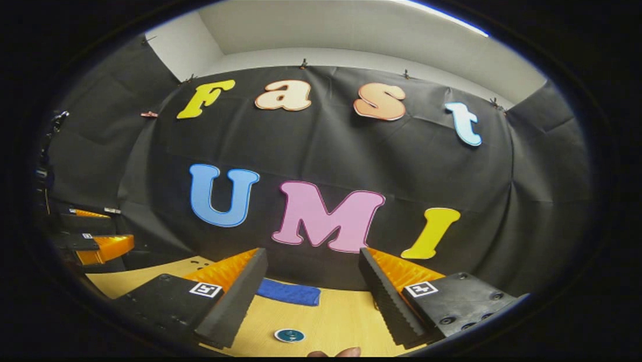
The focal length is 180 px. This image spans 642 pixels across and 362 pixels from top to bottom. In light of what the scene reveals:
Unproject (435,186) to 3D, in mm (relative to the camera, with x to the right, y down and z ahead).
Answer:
(455, 17, 583)

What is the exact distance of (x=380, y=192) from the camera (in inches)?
23.74

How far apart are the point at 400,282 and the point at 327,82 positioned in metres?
0.774

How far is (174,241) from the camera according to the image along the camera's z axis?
59.7cm

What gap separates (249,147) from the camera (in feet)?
2.053

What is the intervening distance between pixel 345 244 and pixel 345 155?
35.7 centimetres

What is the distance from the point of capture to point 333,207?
1.977 ft

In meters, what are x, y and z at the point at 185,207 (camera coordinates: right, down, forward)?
(-0.601, 0.120, 0.595)

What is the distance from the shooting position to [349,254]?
60.2cm

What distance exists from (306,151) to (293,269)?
0.515 metres

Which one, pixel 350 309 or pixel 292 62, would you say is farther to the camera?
pixel 292 62

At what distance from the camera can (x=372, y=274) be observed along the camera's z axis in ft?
0.334

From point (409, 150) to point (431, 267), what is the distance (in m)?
0.583

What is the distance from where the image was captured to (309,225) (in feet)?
1.974

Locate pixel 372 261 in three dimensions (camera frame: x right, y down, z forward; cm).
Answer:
(4.0, 6.7, 11.5)

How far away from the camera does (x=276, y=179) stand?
24.31 inches

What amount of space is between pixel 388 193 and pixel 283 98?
0.585 m

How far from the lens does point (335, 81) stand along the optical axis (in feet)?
2.060

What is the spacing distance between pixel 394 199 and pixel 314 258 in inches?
15.13
